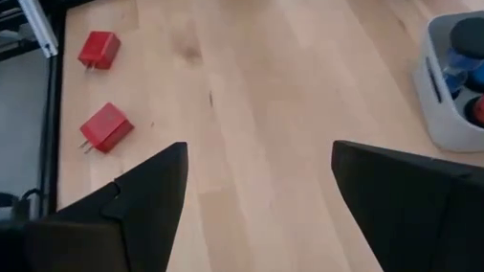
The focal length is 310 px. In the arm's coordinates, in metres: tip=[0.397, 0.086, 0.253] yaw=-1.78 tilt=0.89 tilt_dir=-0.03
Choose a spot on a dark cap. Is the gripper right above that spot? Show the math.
Dark cap: pixel (479, 38)
Spot straight below the gripper: (297, 238)
Gap right in the picture ≈ 0.191 m
Gap up in the picture ≈ 0.161 m
Picture right, in the arm's axes = (cos(yaw), sin(yaw)) = (cos(-1.78), sin(-1.78)) = (-0.208, -0.978)
Picture up, in the arm's axes = (-sin(yaw), cos(yaw)) = (0.978, -0.208)
Move = gap right · picture right + gap up · picture up = 0.191 · (-0.208, -0.978) + 0.161 · (0.978, -0.208) = (0.118, -0.220) m
New position = tip + move = (0.397, 0.086) + (0.118, -0.220) = (0.515, -0.134) m
Length of the move = √(0.118² + (-0.220)²) = 0.250 m
Lined up (within 0.02 m)? 0.250 ≥ 0.02, so no
